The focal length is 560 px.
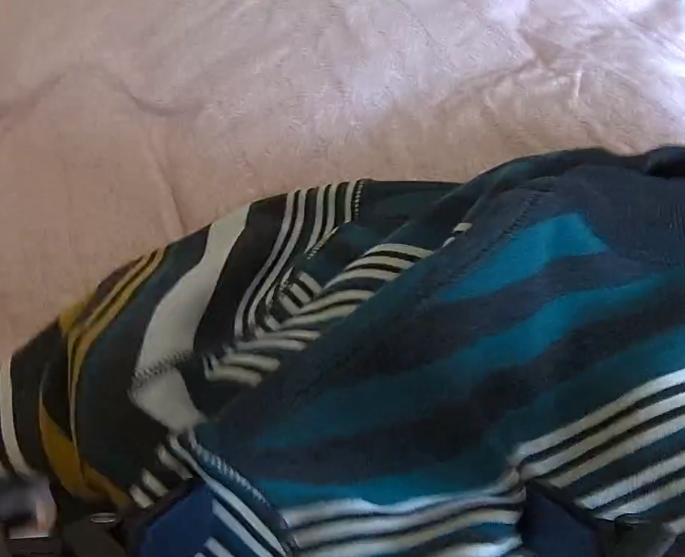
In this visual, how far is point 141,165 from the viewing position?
0.321 m

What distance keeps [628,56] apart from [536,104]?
0.066 meters

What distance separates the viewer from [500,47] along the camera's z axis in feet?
0.955

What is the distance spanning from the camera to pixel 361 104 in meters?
0.299

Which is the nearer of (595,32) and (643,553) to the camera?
(643,553)

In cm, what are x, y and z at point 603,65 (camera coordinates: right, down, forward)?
(13.8, -11.9, 26.3)

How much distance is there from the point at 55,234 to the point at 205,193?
11.5 centimetres

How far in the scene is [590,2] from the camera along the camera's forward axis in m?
0.288

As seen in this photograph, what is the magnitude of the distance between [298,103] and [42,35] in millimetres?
366

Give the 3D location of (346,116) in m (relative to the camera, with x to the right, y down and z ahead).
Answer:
(0.002, -0.088, 0.296)

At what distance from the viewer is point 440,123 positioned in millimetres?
273

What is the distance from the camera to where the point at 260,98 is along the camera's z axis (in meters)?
0.317

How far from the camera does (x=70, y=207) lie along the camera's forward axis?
330 mm

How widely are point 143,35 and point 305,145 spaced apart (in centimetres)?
22.1

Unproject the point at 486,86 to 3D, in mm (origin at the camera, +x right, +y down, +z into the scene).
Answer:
(75, -103, 278)

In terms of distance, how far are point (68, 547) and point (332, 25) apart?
0.333m

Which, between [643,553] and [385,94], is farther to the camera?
[385,94]

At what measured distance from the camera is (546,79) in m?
0.269

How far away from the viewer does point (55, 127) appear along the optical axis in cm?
38.5

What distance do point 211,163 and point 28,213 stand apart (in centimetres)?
15.5
